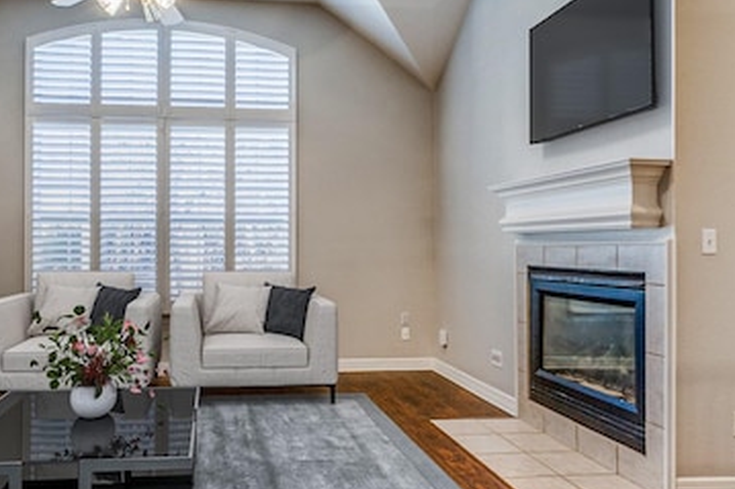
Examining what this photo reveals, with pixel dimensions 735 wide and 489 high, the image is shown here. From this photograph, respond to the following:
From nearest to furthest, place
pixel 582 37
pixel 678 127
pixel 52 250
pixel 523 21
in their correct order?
pixel 678 127, pixel 582 37, pixel 523 21, pixel 52 250

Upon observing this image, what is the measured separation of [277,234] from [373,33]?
6.25 feet

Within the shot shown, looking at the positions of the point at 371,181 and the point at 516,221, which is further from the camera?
the point at 371,181

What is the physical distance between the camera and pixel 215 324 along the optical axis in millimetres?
4638

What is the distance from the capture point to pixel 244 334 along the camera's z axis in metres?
4.55

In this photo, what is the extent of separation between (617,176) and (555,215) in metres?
0.56

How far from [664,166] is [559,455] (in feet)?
5.15

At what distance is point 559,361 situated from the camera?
3809 mm

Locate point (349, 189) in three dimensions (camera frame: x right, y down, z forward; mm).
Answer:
(-185, -490, 5640)

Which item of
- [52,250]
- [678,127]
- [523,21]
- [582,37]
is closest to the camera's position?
[678,127]

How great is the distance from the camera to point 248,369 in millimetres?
4215

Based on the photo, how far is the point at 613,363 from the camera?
3342 millimetres

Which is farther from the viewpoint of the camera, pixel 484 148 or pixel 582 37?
pixel 484 148

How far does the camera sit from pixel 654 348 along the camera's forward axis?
9.86 ft

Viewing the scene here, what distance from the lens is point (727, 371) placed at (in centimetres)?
299

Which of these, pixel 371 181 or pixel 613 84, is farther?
pixel 371 181

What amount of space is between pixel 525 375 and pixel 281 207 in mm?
2494

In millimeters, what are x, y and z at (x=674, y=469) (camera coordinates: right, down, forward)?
(1291, 961, 2934)

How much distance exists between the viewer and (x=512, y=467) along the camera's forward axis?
10.8 feet

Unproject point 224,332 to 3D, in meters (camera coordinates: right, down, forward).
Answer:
(-1.07, 0.65, 4.61)

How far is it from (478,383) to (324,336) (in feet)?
4.20

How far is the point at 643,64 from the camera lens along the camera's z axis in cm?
305

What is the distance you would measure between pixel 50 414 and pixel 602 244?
2773 millimetres
